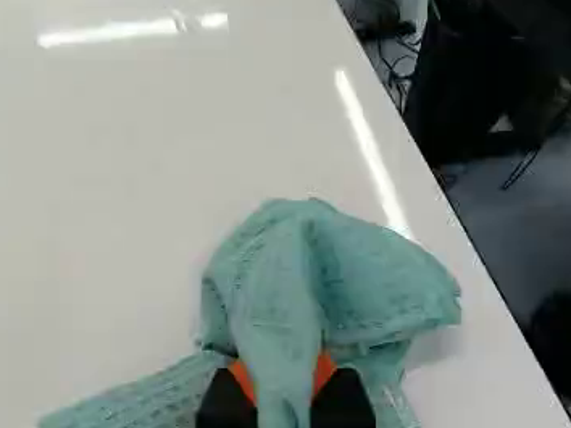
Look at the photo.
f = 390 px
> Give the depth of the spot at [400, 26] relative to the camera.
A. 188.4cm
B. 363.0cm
A.
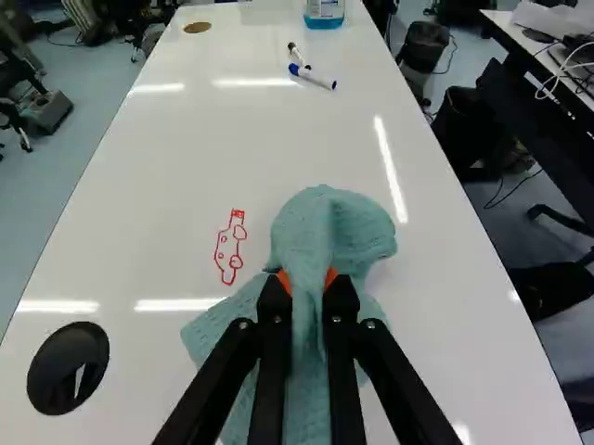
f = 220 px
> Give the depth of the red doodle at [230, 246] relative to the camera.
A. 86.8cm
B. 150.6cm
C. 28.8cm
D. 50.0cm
C.
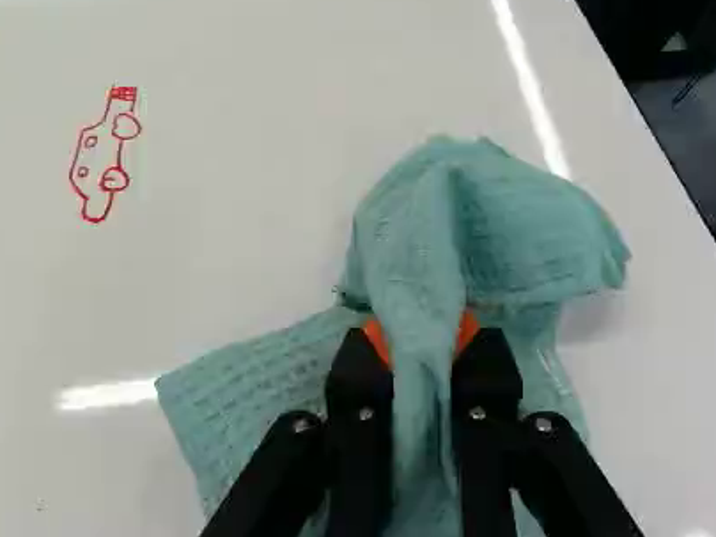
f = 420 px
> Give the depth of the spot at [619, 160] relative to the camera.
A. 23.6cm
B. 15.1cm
A.
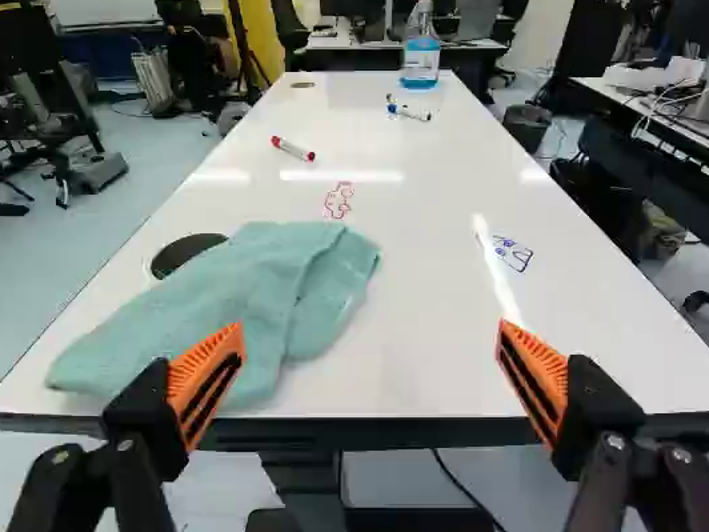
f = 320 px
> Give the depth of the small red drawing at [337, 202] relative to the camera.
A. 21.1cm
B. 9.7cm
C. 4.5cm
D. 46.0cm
D.
